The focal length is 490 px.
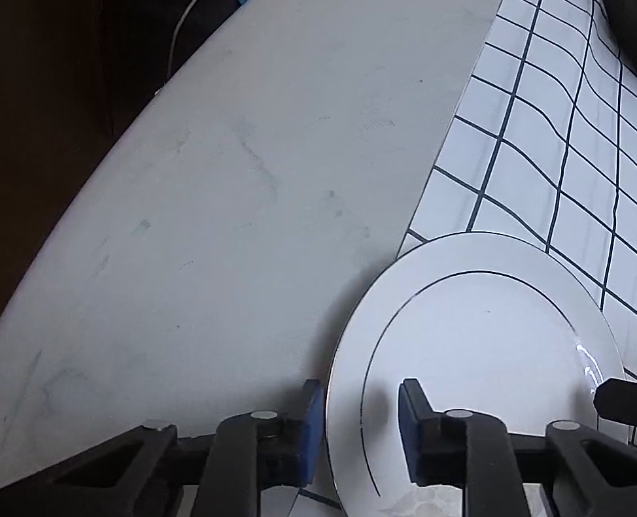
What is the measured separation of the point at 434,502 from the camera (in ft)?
0.564

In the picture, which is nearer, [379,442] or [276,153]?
[379,442]

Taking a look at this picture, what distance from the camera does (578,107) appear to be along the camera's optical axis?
0.280 metres

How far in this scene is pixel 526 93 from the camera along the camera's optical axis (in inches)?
10.35

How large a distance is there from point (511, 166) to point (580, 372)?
0.370ft

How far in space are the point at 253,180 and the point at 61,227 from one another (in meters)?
0.079

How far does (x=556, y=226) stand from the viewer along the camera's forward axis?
24.0 centimetres

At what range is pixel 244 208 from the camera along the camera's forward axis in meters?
0.191

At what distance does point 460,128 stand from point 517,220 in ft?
0.183

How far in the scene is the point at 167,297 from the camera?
172mm

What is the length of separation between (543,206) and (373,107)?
0.104 m

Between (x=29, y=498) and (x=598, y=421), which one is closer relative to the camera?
(x=29, y=498)

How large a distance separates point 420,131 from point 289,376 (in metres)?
0.133

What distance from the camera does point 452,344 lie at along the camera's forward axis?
196 millimetres

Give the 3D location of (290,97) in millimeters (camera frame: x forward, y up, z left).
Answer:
(215, 73, 14)

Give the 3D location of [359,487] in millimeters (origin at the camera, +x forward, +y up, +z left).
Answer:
(161, -82, -13)

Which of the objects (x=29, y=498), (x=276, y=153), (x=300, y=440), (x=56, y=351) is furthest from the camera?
(x=276, y=153)

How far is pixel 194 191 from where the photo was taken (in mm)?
187

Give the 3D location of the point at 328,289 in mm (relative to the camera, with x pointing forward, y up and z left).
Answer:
(191, -12, -4)

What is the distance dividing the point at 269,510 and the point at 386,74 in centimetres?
20.7

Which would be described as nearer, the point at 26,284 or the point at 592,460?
the point at 592,460

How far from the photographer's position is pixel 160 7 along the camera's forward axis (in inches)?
22.86

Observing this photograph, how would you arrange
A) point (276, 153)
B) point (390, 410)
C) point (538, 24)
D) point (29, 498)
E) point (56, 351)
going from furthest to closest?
point (538, 24), point (276, 153), point (390, 410), point (56, 351), point (29, 498)
